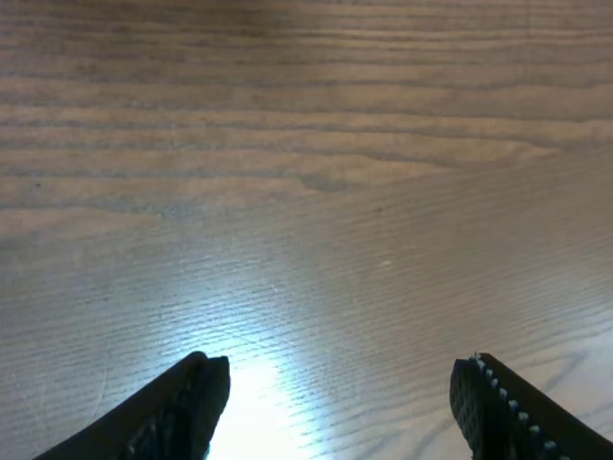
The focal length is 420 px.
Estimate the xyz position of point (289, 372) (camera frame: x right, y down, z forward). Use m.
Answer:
(-0.010, 0.090, 0.263)

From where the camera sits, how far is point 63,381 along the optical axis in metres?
0.225

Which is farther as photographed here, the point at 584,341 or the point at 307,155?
the point at 584,341

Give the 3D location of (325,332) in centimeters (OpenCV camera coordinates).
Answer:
(1.2, 6.6, 26.6)

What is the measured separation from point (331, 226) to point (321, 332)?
0.068 meters

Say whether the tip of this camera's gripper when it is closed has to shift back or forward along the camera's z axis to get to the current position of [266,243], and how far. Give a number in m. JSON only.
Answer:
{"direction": "forward", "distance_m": 0.151}

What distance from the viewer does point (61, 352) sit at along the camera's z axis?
223 millimetres

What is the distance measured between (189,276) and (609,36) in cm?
35.5

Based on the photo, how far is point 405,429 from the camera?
29.7 cm

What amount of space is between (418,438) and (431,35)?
0.283m

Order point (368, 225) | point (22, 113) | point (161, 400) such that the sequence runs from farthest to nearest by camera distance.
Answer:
point (368, 225) > point (22, 113) > point (161, 400)

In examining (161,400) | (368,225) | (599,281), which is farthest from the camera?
(599,281)

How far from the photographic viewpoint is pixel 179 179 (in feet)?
0.744

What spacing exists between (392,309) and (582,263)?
0.182 metres

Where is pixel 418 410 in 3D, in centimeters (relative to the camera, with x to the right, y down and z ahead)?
(8.2, 13.3, 29.8)

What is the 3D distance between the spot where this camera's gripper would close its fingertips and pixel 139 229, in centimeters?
16.4

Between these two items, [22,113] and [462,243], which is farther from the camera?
[462,243]

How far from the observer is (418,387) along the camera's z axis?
295 millimetres

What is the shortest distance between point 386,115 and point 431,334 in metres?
0.155

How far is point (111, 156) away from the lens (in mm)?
216

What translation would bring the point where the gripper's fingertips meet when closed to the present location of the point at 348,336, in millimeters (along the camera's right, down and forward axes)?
(20, 36, 176)

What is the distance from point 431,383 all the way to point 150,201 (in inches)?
8.96

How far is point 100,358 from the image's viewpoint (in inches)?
9.00

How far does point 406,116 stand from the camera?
0.854 ft

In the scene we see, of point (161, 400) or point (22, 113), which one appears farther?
point (22, 113)

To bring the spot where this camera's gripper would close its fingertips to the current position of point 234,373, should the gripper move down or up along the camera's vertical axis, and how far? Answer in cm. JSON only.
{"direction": "down", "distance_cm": 5.2}

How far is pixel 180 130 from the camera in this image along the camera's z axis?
223 millimetres
